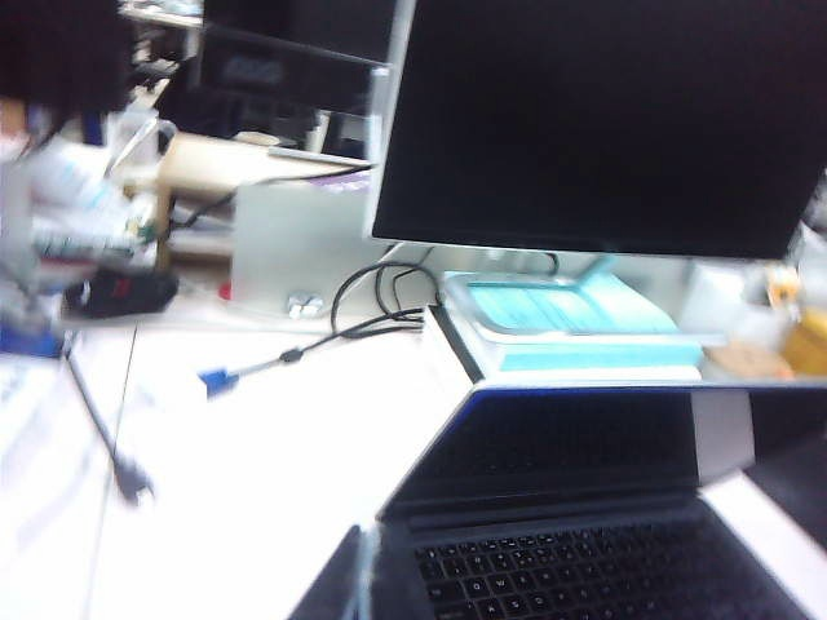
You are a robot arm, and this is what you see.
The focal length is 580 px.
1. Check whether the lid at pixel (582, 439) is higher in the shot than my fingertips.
yes
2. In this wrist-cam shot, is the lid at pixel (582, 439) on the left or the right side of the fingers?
right
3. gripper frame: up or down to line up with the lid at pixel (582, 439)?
down
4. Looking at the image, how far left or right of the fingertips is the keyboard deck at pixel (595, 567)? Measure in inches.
right: 5.4 inches
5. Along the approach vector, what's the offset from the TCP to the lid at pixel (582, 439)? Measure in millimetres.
approximately 223 millimetres
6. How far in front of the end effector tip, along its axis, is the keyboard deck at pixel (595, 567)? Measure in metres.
approximately 0.237 metres
